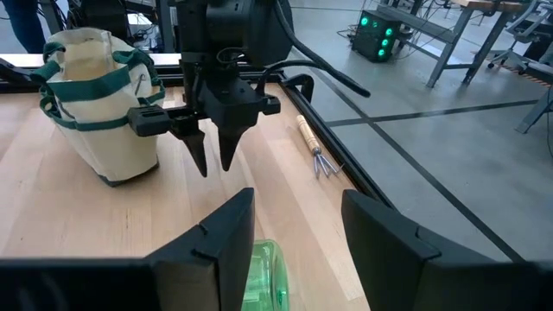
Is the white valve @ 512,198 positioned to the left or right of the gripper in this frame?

Not in this picture

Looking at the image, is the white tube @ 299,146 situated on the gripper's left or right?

Not visible

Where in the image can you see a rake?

314,148

